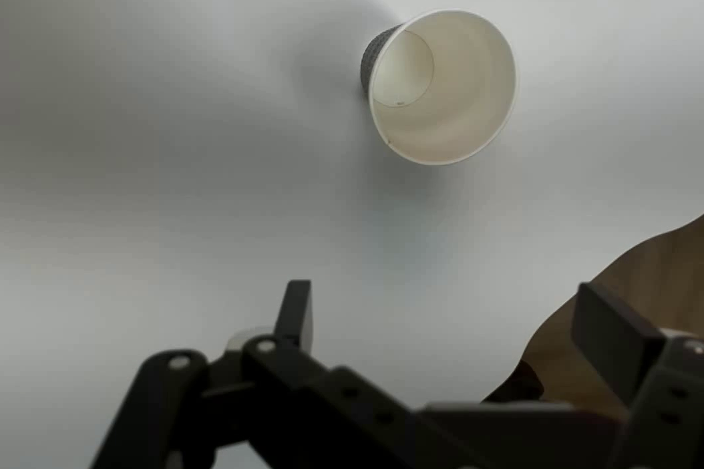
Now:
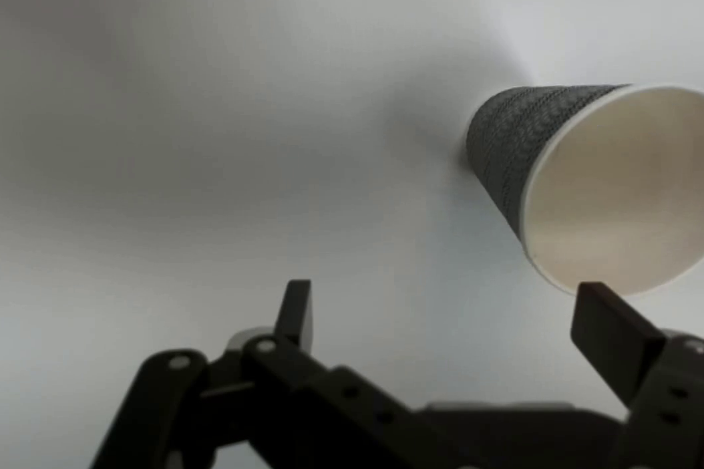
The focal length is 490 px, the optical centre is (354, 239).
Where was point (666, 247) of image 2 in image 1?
[487, 119]
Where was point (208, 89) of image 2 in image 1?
[159, 77]
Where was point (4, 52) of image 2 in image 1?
[4, 79]
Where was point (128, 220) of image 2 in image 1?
[123, 190]
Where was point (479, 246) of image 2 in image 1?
[395, 158]
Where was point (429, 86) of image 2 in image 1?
[324, 41]
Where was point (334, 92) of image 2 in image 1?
[253, 60]
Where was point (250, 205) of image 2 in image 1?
[212, 160]
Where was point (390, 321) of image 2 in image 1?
[341, 231]
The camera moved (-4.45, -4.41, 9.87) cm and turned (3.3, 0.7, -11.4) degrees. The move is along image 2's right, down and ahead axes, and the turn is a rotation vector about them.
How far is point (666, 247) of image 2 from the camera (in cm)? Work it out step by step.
Match in image 1: (487, 119)
Lens distortion: small
With the camera's turn undone = (487, 119) rotated by (-3.3, -0.7, 11.4) degrees = (497, 176)
Parallax in x = 497 - 666 = -169 px
Pixels from centre = 497 - 354 = 143 px
Depth = (focal length * move right - pixels from centre * move ahead) / parallax = (490 * (-4.45) - 143 * 9.87) / (-169) = (-2180.5 - 1411.41) / (-169) = -3591.91 / (-169) = 21.3 cm
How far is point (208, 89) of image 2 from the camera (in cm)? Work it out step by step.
Match in image 1: (159, 77)
Lens distortion: small
With the camera's turn undone = (159, 77) rotated by (-3.3, -0.7, 11.4) degrees = (189, 72)
Parallax in x = 189 - 208 = -19 px
Pixels from centre = 189 - 354 = -165 px
Depth = (focal length * move right - pixels from centre * move ahead) / parallax = (490 * (-4.45) - (-165) * 9.87) / (-19) = (-2180.5 - (-1628.55)) / (-19) = -551.95 / (-19) = 29.1 cm
